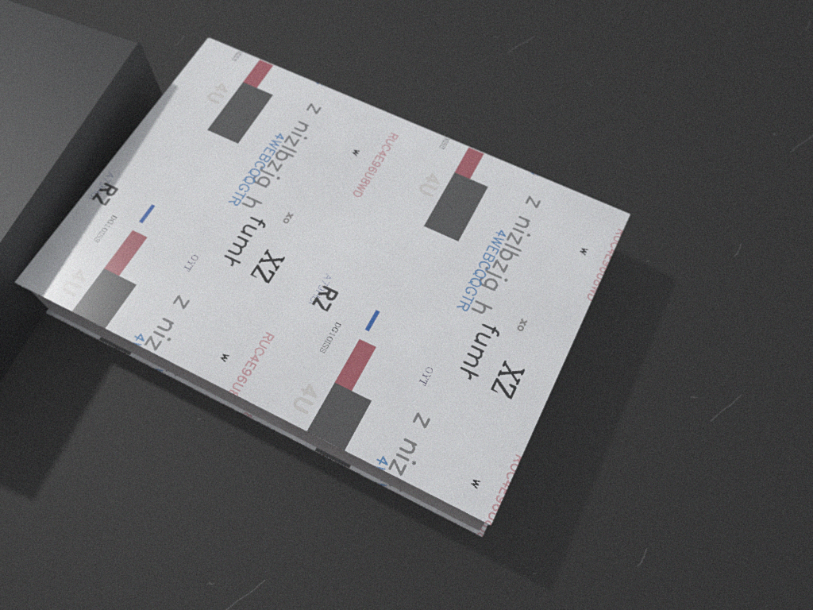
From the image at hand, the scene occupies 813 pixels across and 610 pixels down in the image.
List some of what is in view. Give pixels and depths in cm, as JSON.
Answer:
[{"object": "book", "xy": [335, 276], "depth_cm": 32.5}]

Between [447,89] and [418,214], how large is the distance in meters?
0.101

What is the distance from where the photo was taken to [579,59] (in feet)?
1.360

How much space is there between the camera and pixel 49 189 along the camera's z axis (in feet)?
1.062

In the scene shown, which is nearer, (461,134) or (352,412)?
(352,412)

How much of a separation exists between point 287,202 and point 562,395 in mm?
146

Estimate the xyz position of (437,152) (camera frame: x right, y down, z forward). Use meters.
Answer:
(0.014, -0.068, 0.350)

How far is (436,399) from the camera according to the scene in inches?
11.94

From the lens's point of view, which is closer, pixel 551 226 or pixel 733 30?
pixel 551 226

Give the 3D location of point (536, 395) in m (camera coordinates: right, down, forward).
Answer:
(0.051, 0.036, 0.304)

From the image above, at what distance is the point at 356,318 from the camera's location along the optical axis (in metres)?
0.317

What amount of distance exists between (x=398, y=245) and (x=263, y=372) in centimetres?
7.8

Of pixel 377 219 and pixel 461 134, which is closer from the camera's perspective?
pixel 377 219

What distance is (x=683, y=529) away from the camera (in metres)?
0.316

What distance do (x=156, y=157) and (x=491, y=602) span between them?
0.237m

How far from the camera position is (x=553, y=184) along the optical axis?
344 millimetres

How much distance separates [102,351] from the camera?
1.130 ft

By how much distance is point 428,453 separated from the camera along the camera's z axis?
0.295 metres
